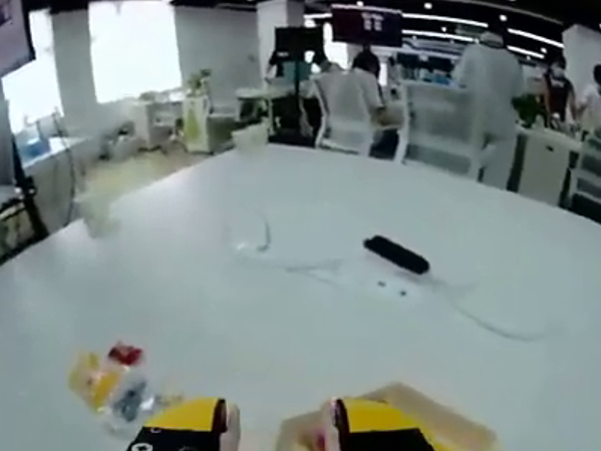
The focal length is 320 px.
<question>Is the spot at (349,186) in front of the spot at (103,169), as seen from the camera?
A. No
B. Yes</question>
<answer>B. Yes</answer>
<question>Depth comparison between the spot at (304,309) and the spot at (107,92): which is farther?
A. the spot at (107,92)
B. the spot at (304,309)</question>
<answer>A. the spot at (107,92)</answer>
<question>Depth reading at the spot at (27,414)?
A. 36 centimetres
B. 21 centimetres</question>
<answer>B. 21 centimetres</answer>
